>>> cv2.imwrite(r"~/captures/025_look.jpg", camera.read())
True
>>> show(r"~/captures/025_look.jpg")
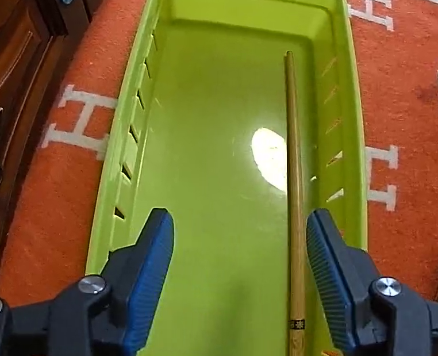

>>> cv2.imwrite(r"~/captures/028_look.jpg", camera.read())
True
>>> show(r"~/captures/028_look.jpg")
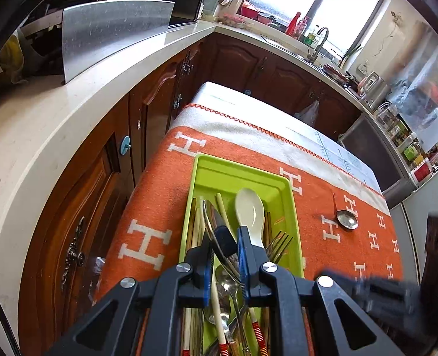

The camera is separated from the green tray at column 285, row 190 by 211 millimeters.
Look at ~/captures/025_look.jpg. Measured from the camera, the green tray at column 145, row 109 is 192 millimeters away.
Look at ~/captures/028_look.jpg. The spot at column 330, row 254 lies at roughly 223 millimeters from the camera.
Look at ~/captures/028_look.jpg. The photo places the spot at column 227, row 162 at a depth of 196 millimeters.
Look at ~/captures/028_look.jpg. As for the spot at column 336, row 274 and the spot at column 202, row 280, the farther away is the spot at column 336, row 274.
